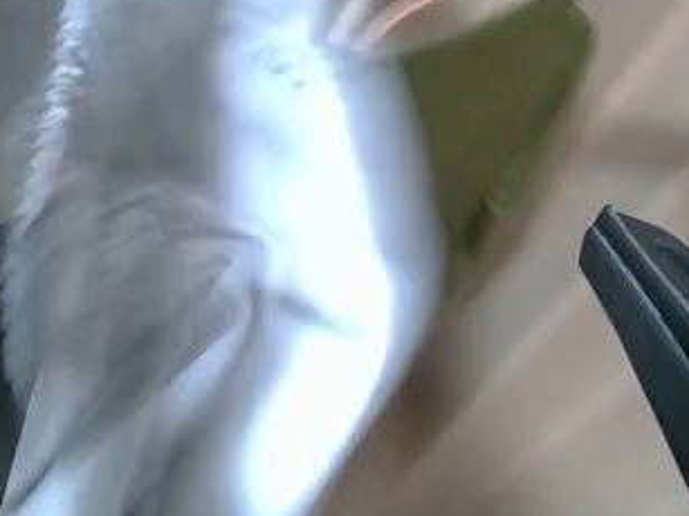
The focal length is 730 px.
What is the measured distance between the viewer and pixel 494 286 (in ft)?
2.893

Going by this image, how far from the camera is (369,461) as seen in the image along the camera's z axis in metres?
1.146

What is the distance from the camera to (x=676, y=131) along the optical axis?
69.7 cm

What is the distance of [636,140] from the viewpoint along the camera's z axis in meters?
0.718

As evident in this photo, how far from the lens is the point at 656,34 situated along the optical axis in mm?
660
